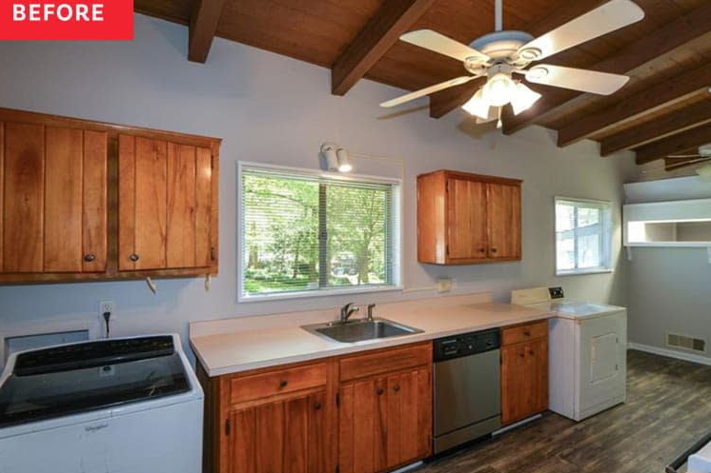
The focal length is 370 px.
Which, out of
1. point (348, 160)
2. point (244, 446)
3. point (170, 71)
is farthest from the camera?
point (348, 160)

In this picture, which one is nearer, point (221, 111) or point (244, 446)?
point (244, 446)

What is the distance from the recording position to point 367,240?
305cm

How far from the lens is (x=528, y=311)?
3103 millimetres

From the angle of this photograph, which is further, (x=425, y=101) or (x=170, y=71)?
(x=425, y=101)

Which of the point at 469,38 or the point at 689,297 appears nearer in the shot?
the point at 469,38

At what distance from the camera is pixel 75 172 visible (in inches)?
68.1

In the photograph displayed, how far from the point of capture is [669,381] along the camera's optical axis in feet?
12.8

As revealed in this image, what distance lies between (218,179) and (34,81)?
99 centimetres

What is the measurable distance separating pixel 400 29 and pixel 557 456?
9.83ft

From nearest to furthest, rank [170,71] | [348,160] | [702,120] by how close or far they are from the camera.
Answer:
[170,71]
[348,160]
[702,120]

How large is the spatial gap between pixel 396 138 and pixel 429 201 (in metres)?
0.60

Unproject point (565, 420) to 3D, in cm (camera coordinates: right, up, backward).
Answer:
(175, -153, -304)

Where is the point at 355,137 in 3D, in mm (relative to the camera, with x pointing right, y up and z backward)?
(0, 779, -2933)

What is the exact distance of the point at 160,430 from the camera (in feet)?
4.82

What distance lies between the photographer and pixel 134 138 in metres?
1.85

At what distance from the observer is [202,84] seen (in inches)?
93.8

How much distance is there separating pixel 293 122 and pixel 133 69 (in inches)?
38.4

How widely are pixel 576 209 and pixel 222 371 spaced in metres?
4.52

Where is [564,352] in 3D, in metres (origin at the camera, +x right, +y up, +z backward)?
(1.76, -0.98, -3.09)

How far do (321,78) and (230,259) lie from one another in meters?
1.48

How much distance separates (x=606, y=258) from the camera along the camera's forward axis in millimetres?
4907

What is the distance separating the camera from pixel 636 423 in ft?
9.89
